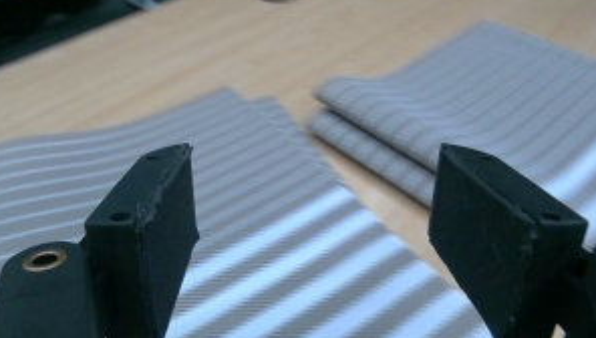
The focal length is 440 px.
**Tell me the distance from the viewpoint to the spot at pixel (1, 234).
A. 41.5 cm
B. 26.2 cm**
B

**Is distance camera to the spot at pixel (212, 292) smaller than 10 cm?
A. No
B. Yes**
A

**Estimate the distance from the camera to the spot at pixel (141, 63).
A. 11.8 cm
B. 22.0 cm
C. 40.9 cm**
C

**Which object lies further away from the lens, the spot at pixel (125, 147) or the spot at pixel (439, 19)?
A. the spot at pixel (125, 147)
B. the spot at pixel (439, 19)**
B

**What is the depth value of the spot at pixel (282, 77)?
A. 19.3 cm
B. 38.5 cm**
B

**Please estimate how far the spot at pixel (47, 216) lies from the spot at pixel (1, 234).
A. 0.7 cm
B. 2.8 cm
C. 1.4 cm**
B

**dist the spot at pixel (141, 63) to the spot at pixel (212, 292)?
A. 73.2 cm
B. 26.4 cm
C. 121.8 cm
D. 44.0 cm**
B

